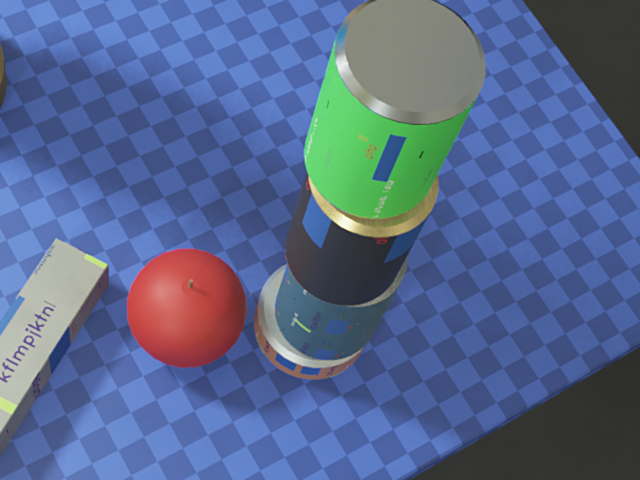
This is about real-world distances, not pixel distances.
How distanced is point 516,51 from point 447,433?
348 mm

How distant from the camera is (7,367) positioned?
2.689 feet

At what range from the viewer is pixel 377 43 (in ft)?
1.898

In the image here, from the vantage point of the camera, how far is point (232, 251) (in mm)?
923

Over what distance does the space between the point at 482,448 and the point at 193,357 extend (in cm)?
78.5

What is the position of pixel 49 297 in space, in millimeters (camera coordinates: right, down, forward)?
(-188, 40, 845)

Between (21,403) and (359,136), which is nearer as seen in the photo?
(359,136)

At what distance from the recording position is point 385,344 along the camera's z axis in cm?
91.0

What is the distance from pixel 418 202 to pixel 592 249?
0.350 metres

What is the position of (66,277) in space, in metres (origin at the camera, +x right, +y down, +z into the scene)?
(-0.178, 0.026, 0.853)

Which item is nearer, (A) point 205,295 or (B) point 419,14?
(B) point 419,14

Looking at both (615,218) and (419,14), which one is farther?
(615,218)

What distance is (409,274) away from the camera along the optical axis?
0.937 m

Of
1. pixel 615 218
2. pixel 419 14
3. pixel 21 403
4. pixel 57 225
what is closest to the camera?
pixel 419 14

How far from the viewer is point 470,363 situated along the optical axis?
0.914 m

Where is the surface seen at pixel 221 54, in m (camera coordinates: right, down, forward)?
(-0.081, -0.152, 0.995)

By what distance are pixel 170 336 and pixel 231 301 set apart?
4.8 cm

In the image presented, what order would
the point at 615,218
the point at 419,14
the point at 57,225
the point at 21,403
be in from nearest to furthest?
1. the point at 419,14
2. the point at 21,403
3. the point at 57,225
4. the point at 615,218

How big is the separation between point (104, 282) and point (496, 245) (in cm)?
30.7

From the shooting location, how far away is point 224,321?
0.828 m

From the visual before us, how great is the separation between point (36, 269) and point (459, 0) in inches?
17.41

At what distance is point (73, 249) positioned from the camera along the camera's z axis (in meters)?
0.863

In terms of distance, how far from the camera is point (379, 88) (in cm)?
56.8
